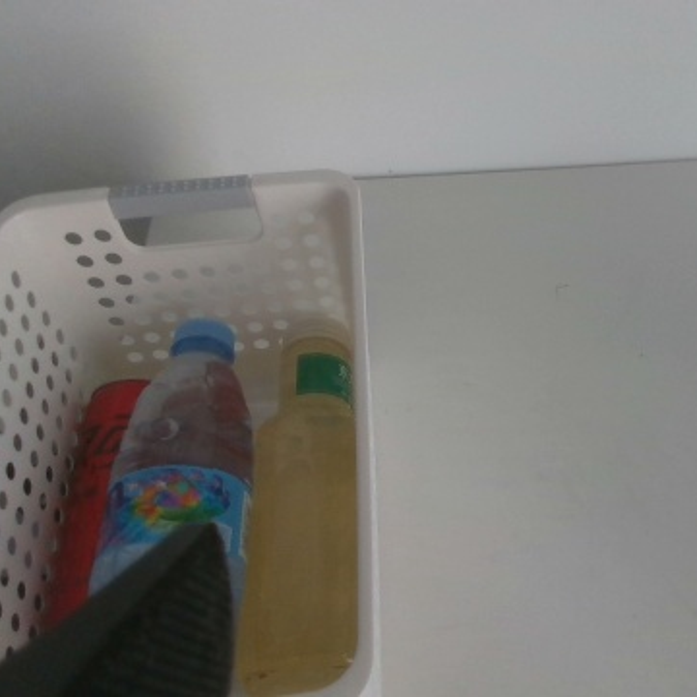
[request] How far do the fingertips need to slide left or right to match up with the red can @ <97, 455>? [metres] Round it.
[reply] Left: 0.21 m
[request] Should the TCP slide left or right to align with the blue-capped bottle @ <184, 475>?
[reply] Left
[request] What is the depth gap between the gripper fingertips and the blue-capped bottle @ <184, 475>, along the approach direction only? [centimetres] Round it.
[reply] ~24 cm
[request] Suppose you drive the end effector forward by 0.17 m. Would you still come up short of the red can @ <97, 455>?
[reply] Yes
